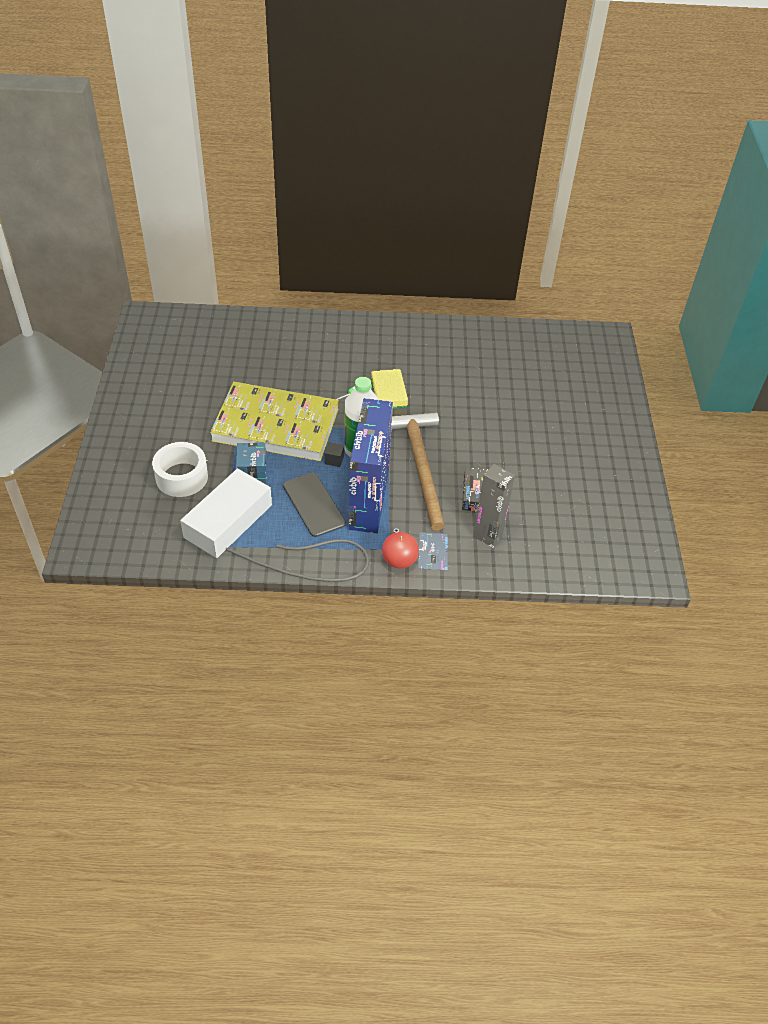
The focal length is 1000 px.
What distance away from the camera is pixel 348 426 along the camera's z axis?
6.435ft

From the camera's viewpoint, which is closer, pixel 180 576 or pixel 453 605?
pixel 180 576

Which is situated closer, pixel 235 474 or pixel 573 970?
pixel 235 474

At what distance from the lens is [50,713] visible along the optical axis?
8.564ft

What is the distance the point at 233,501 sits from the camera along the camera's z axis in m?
1.865

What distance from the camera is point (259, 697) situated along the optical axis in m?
2.664

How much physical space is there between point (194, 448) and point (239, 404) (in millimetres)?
167

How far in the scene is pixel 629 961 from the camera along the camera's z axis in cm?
226.5

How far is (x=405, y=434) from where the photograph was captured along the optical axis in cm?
207.0

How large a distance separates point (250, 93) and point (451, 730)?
134.91 inches

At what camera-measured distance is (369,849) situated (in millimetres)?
2409

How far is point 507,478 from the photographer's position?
1762 millimetres

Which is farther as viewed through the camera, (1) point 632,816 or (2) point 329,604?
(2) point 329,604

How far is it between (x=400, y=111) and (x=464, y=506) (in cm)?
182.6

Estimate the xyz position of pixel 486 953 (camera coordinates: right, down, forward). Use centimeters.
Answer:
(23.3, 100.4, 226.5)

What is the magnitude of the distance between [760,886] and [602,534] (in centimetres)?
108.8

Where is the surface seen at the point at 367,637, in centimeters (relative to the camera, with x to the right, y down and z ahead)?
(-4.6, 35.3, 279.9)
